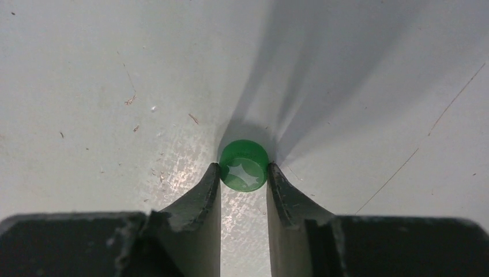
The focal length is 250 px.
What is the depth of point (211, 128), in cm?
14.0
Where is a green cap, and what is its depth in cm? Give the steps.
Pixel: (243, 161)
Edge pixels: (239, 191), (246, 140)
Size in the image = √((246 − 239)² + (191 − 140)²) = 51 px
True size ≈ 3.0 cm
Depth = focal length × true size / size in the image = 250 × 3.0 / 51 = 14.7 cm
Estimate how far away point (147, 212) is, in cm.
18.9
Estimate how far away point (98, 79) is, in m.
0.131
